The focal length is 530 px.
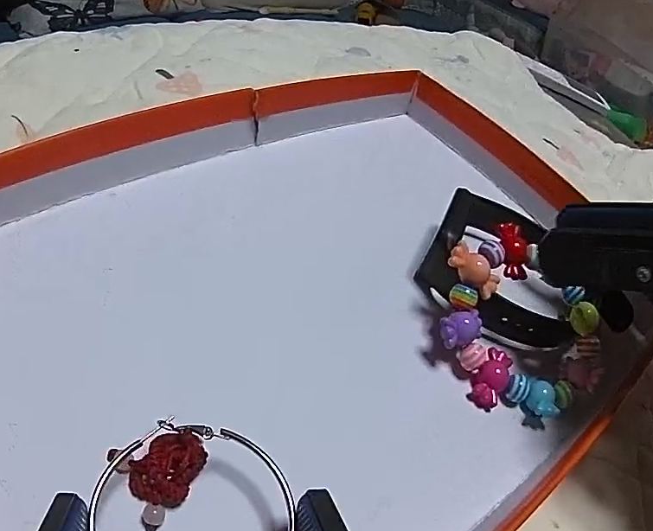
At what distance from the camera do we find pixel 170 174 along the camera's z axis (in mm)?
216

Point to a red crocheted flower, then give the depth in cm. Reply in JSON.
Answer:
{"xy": [166, 469], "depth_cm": 12.3}

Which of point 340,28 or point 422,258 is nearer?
point 422,258

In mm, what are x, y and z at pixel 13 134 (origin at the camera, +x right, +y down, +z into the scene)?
(-144, -69, 218)

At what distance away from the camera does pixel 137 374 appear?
14.7cm

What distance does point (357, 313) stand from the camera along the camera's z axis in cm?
18.7

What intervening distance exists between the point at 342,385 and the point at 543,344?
0.083 meters

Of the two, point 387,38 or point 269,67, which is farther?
point 387,38

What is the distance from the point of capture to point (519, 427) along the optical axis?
0.563 feet

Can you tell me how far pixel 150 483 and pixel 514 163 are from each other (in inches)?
9.24

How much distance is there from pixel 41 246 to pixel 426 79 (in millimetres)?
224

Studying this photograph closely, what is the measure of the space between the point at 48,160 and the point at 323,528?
160 millimetres

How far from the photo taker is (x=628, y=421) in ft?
0.626

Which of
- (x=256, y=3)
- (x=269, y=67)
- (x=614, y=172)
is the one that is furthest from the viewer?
(x=256, y=3)

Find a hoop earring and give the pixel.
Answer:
[192,525]

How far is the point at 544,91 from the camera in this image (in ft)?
1.712

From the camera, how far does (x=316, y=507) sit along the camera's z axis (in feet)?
0.345

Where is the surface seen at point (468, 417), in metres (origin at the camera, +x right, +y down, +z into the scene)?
(0.049, 0.048, 0.168)

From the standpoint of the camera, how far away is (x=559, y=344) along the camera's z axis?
0.188 metres
